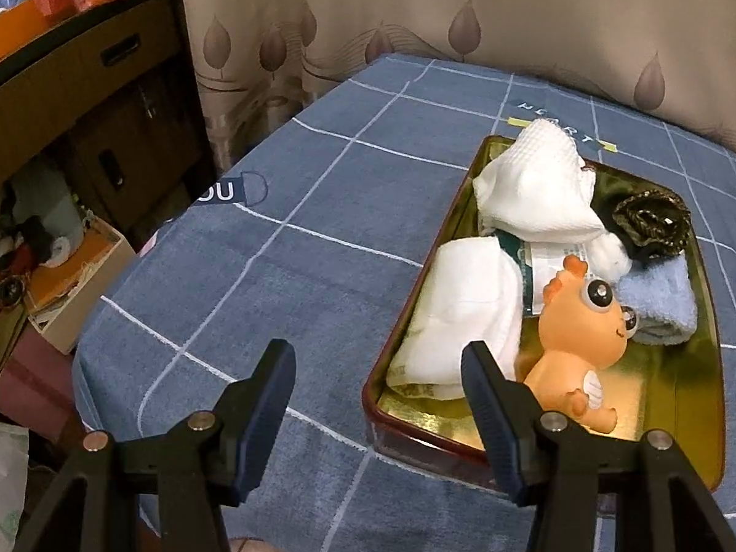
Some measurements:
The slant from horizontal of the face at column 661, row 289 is 11 deg.
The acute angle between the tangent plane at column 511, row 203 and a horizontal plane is 40 deg.
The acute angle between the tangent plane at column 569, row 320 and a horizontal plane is 53 deg.
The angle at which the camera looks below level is 50 deg.
